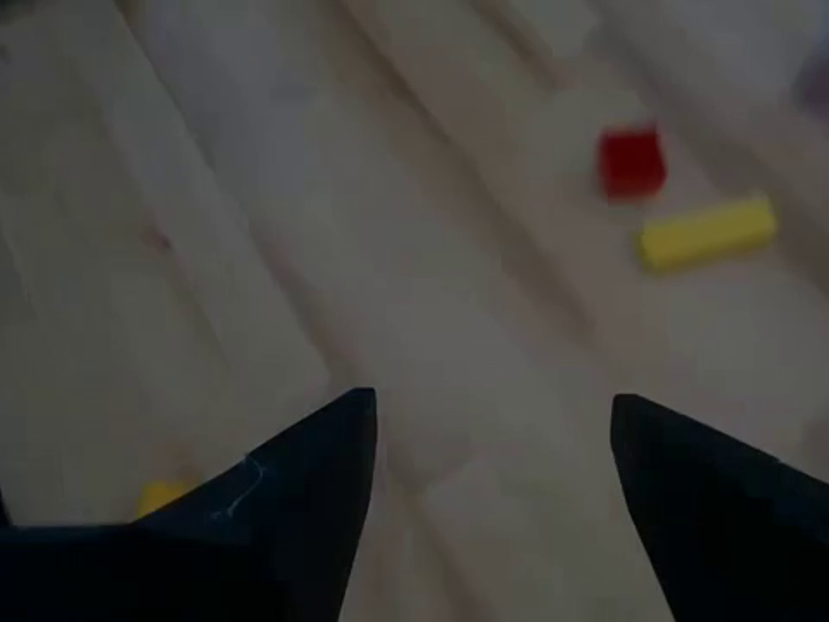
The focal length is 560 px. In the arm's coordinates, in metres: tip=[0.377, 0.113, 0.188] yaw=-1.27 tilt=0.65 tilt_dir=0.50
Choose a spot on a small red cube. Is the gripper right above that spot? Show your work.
Small red cube: pixel (632, 158)
Going straight down, the gripper lands at: (523, 452)
Error right in the image ≈ 0.067 m
Error up in the image ≈ 0.161 m
Image right, in the arm's axes = (cos(yaw), sin(yaw)) = (cos(-1.27), sin(-1.27)) = (0.296, -0.955)
Image up, in the arm's axes = (-sin(yaw), cos(yaw)) = (0.955, 0.296)
Move = error right * image right + error up * image up = 0.067 * (0.296, -0.955) + 0.161 * (0.955, 0.296) = (0.174, -0.016) m
New position = tip + move = (0.377, 0.113) + (0.174, -0.016) = (0.551, 0.097) m
Length of the move = sqrt(0.174^2 + (-0.016)^2) = 0.175 m
Lined up (within 0.02 m)? 0.175 >= 0.02, so no
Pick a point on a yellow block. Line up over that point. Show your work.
Yellow block: pixel (686, 241)
Going straight down, the gripper lands at: (523, 452)
Error right in the image ≈ 0.093 m
Error up in the image ≈ 0.114 m
Image right, in the arm's axes = (cos(yaw), sin(yaw)) = (cos(-1.27), sin(-1.27)) = (0.296, -0.955)
Image up, in the arm's axes = (-sin(yaw), cos(yaw)) = (0.955, 0.296)
Move = error right * image right + error up * image up = 0.093 * (0.296, -0.955) + 0.114 * (0.955, 0.296) = (0.136, -0.055) m
New position = tip + move = (0.377, 0.113) + (0.136, -0.055) = (0.513, 0.058) m
Length of the move = sqrt(0.136^2 + (-0.055)^2) = 0.147 m
Already lined up (within 0.02 m)? 0.147 >= 0.02, so no
